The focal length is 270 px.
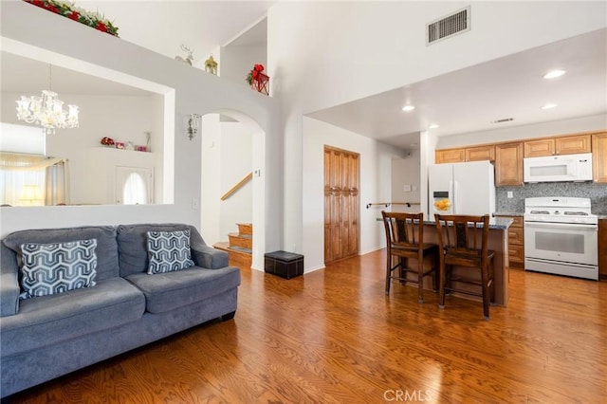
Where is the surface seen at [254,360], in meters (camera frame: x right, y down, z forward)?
(-0.35, 1.15, 1.94)

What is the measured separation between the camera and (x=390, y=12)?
10.8 ft

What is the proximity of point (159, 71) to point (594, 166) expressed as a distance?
6168 mm

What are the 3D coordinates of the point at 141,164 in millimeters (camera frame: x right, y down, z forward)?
(-4011, -929, 6637)

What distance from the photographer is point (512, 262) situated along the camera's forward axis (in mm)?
4465

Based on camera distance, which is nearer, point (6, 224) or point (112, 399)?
point (112, 399)

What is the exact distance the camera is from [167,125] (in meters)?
3.18

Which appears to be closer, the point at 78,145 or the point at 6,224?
the point at 6,224

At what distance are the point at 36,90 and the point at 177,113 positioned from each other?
13.6ft

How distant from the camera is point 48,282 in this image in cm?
193

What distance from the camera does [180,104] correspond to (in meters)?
3.17

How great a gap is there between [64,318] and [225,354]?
3.44ft

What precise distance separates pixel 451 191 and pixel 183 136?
448 centimetres

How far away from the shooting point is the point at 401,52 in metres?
3.19

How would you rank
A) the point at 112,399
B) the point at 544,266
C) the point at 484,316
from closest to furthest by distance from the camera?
the point at 112,399 < the point at 484,316 < the point at 544,266

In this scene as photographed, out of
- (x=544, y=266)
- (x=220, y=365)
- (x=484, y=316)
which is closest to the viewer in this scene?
(x=220, y=365)

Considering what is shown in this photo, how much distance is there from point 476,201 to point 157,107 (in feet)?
23.9

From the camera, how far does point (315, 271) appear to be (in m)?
4.38

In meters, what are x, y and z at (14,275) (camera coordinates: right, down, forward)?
(-2.01, 0.51, 1.86)

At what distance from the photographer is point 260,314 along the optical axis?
273 cm

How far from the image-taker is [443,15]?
9.50 ft

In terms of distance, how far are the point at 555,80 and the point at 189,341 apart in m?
4.55

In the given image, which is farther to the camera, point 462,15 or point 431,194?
point 431,194
